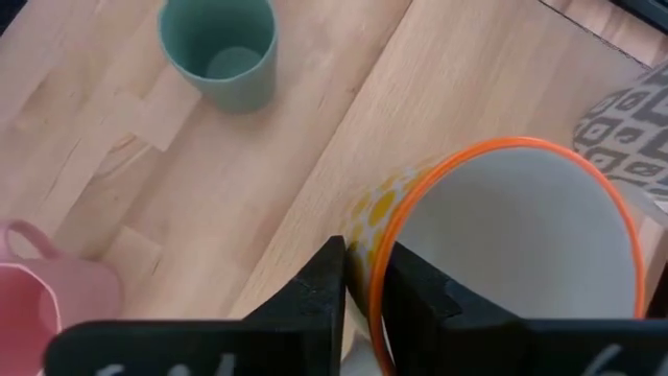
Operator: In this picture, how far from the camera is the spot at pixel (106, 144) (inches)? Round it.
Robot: About 13 in from the camera.
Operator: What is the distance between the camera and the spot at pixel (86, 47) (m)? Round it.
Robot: Its depth is about 0.34 m.
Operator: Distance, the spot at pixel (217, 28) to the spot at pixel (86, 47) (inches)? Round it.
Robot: ~6 in
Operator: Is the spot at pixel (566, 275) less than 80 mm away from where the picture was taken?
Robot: No
